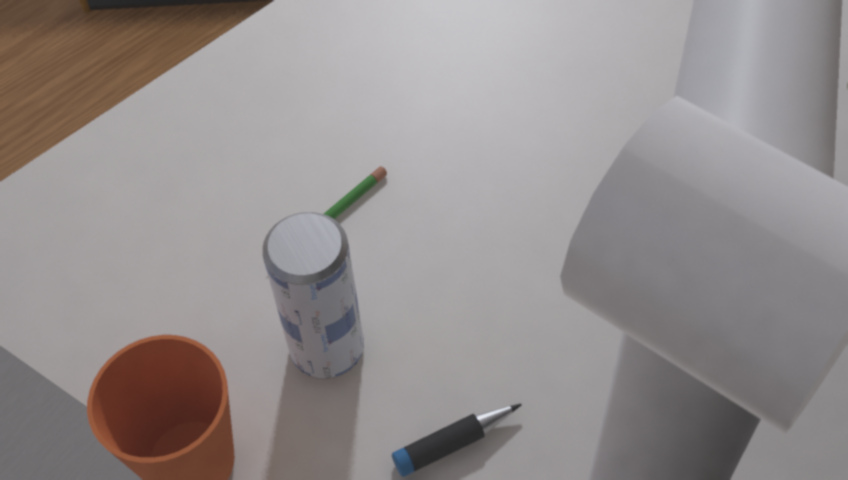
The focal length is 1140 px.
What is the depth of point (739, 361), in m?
0.289
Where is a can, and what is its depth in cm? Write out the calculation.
Position in the image: (315, 293)
Opposite edges: (276, 305), (354, 285)
Span in pixels = sqrt((354 - 276)**2 + (305 - 285)**2) = 81 px
Physical span ~ 5.0 cm
Depth = focal length * physical span / span in pixels = 1140 * 5.0 / 81 = 70.4 cm
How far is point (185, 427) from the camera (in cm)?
77.1
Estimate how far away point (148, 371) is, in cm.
72.1
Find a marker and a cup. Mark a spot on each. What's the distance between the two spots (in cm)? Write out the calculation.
Marker: at (448, 439), depth ~ 74.8 cm
Cup: at (164, 410), depth ~ 75.5 cm
Gap across the image ~ 18.9 cm
Depth gap = 75.5 - 74.8 = 0.7 cm
Total distance = sqrt(gap across the image**2 + depth gap**2) = sqrt(18.9**2 + 0.7**2) = 18.9 cm
